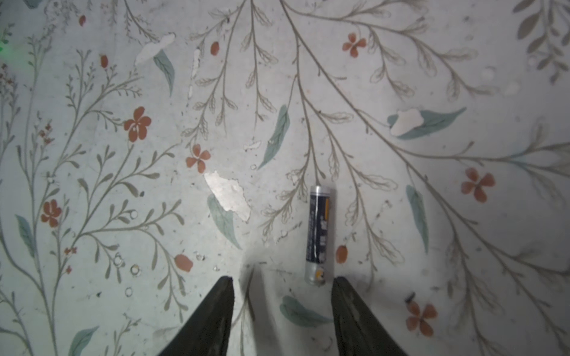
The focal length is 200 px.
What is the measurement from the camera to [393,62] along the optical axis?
0.104 m

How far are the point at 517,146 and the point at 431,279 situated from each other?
0.069 m

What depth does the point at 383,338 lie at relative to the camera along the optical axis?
0.062m

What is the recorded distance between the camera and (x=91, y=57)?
13.2 centimetres

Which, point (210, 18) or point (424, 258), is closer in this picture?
point (424, 258)

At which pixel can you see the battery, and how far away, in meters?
(319,232), 0.098 meters

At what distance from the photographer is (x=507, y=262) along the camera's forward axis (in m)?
0.090

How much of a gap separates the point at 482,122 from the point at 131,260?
19.5 cm

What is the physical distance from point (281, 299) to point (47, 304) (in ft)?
0.473

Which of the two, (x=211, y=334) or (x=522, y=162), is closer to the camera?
(x=211, y=334)

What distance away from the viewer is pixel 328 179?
104 mm

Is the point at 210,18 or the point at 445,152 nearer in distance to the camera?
the point at 445,152

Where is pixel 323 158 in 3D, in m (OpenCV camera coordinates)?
(0.020, -0.010, 0.105)

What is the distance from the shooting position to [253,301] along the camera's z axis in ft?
0.344

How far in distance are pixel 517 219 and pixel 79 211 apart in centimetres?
23.3

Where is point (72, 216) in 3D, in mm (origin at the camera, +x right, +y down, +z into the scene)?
(-132, 22, 125)

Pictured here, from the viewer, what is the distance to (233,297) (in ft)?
0.317

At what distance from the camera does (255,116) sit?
0.112 m
